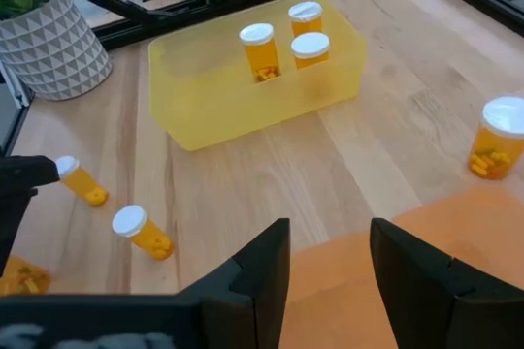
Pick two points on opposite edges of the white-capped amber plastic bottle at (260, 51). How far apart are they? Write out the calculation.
Physical size ~ 3.8 cm
Opposite edges: (246, 54), (275, 49)
Size in the image = sqrt((275 - 246)**2 + (54 - 49)**2) = 29 px
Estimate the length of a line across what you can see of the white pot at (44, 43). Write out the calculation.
Physical size ~ 12.3 cm
Opposite edges: (15, 73), (87, 25)
Size in the image = sqrt((87 - 15)**2 + (73 - 25)**2) = 87 px
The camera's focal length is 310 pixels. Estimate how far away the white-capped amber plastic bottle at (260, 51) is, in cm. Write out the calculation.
Depth = focal length * physical size / size in the image = 310 * 3.8 / 29 = 40.6 cm
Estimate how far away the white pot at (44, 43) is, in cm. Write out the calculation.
Depth = focal length * physical size / size in the image = 310 * 12.3 / 87 = 43.8 cm
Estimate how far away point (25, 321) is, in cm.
3.5
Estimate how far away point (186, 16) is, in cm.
58.3
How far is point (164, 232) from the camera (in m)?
0.32
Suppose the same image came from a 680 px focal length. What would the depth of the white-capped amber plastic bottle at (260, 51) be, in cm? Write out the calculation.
Depth = focal length * physical size / size in the image = 680 * 3.8 / 29 = 89.1 cm
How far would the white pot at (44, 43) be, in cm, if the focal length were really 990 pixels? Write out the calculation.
Depth = focal length * physical size / size in the image = 990 * 12.3 / 87 = 140.0 cm
